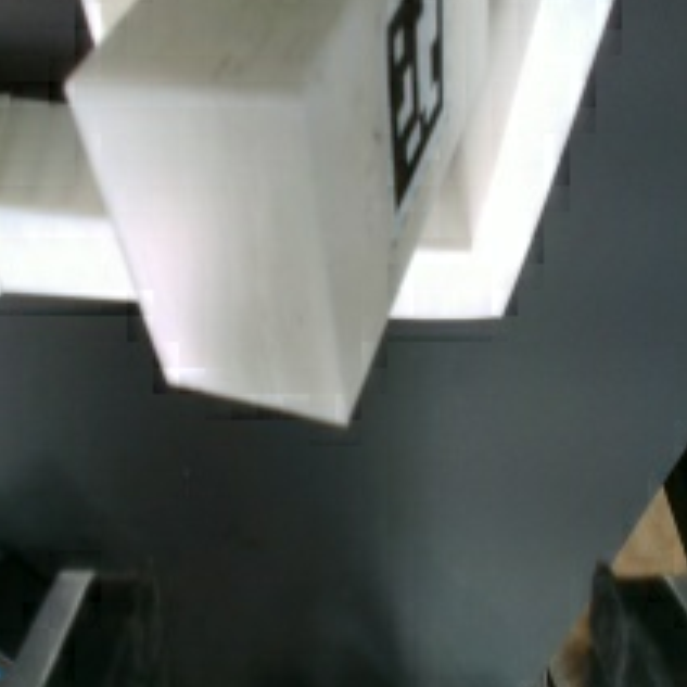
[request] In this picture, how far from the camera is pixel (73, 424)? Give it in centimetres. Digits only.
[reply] 23.8
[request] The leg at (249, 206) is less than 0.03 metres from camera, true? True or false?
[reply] False.
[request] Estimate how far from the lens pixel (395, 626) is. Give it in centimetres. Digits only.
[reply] 37.1
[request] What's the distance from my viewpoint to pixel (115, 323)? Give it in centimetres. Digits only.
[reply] 21.3
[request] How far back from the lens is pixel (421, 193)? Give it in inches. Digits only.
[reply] 3.9
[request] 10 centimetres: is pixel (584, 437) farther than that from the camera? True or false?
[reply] True.
